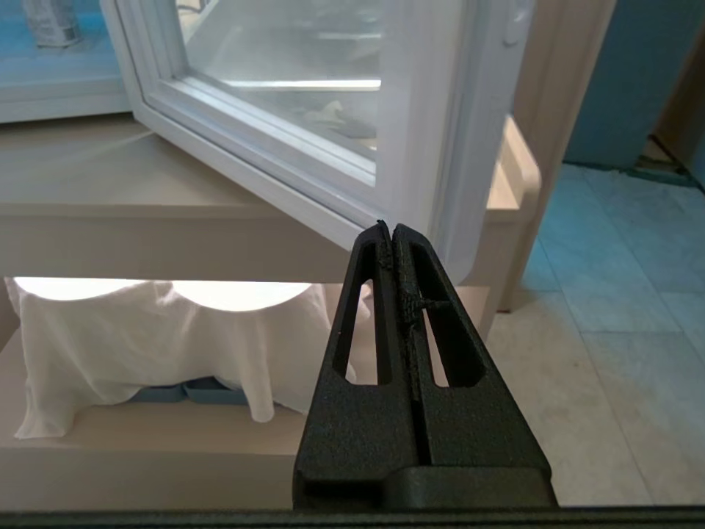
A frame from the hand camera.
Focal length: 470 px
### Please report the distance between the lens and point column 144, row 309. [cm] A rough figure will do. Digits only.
69

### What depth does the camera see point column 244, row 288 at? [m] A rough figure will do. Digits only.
0.67

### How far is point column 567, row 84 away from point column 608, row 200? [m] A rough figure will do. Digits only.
0.95

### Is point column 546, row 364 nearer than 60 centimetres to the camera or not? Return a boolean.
false

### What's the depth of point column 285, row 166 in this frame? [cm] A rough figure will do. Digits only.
35

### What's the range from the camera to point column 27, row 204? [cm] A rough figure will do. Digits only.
42

